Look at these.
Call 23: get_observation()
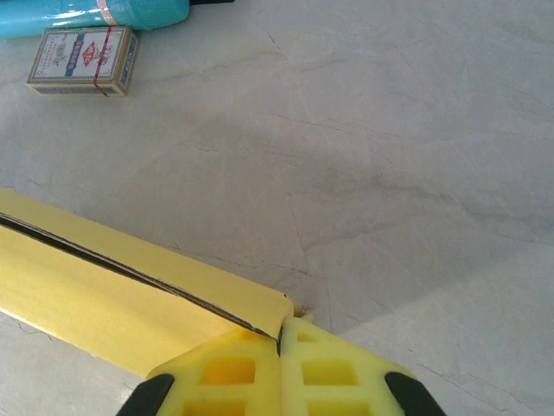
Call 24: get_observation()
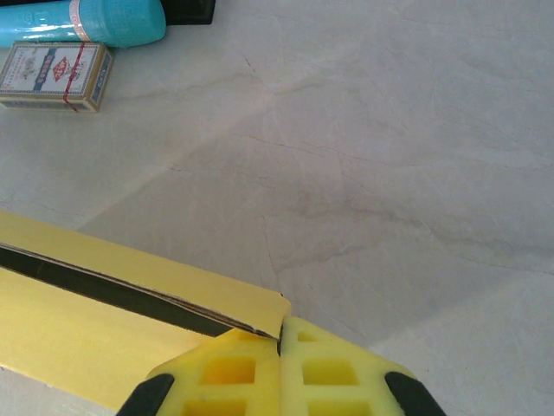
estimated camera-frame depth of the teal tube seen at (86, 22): 28.4 cm
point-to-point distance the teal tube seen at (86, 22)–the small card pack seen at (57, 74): 5.0 cm
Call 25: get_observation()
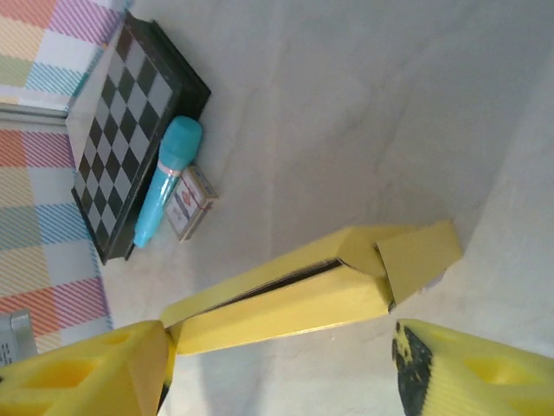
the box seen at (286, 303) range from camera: 19.0 cm
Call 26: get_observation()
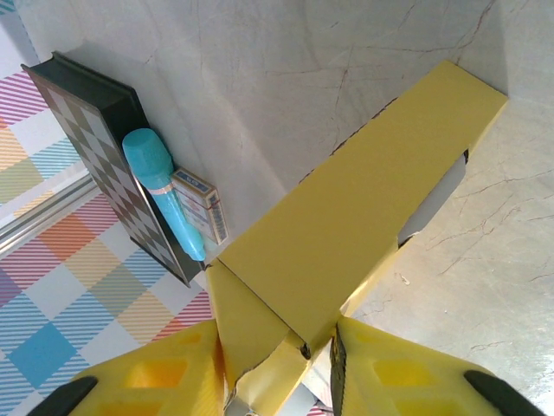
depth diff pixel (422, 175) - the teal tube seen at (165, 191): -29.1 cm
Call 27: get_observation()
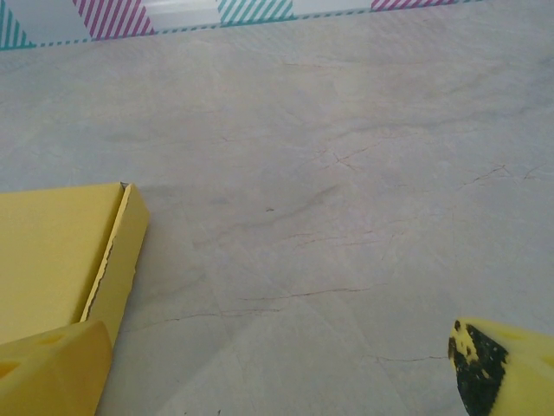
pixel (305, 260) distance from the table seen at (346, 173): 6.9 cm
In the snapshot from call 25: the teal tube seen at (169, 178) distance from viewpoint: 44.8 cm
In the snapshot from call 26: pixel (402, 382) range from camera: 7.2 cm
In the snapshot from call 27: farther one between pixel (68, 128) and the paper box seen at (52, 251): Pixel (68, 128)
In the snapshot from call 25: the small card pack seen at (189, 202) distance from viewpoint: 44.0 cm
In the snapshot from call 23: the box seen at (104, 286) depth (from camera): 10.0 cm
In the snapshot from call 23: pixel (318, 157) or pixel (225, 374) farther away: Pixel (318, 157)
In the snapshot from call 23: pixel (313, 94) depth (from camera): 27.2 cm
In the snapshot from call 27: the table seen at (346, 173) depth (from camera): 22.0 cm
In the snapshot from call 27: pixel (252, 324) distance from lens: 16.7 cm
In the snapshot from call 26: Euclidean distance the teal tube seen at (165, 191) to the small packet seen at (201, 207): 5.1 cm
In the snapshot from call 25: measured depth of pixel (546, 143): 21.6 cm
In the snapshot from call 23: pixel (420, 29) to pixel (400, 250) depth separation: 4.6 cm
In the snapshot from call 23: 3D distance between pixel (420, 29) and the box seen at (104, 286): 29.6 cm
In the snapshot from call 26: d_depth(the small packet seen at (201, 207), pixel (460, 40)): 24.7 cm
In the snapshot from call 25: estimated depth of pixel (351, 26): 29.7 cm
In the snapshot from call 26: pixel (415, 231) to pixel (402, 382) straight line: 4.5 cm
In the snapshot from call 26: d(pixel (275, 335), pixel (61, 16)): 42.6 cm
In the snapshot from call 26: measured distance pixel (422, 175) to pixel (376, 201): 2.0 cm
